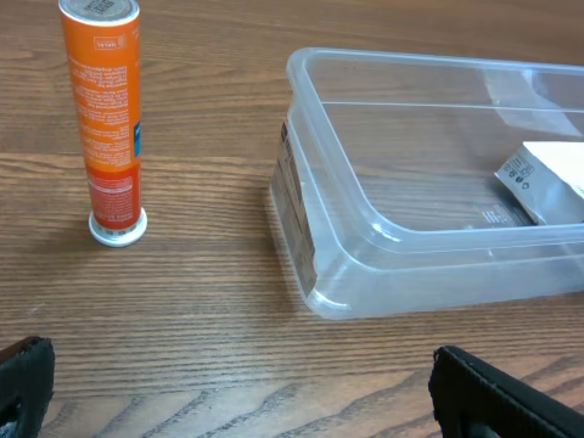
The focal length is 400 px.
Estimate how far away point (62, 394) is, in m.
0.183
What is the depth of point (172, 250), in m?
0.241
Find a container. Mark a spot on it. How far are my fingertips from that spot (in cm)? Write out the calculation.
Where the fingertips would meet: pixel (237, 360), depth ~ 9.5 cm
Container: pixel (408, 123), depth ~ 27.4 cm
Ahead = object depth - fingertip depth = 27.4 - 9.5 = 17.9 cm
Right of the fingertips ~ 11.7 cm
Down from the fingertips ~ -10.1 cm
Straight-line distance = sqrt(ahead**2 + right**2 + down**2) = sqrt(17.9**2 + 11.7**2 + (-10.1)**2) = 23.6 cm
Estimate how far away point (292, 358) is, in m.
0.214
